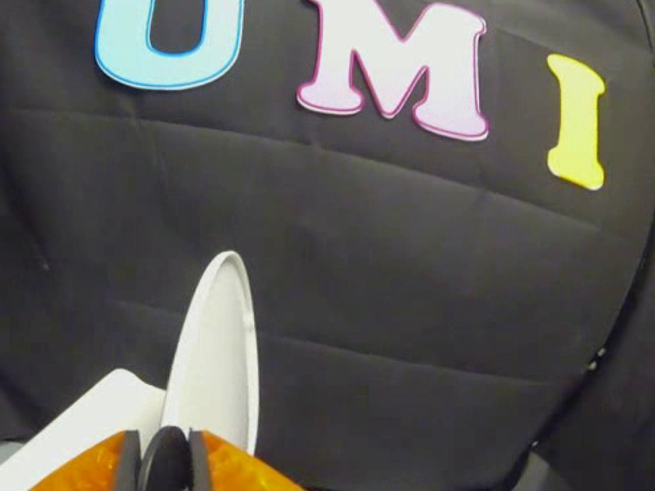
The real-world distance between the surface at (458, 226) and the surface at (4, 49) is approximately 38 in.
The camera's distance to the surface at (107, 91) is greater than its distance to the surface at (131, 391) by 10 in.
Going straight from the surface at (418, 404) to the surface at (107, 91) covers 35 in.
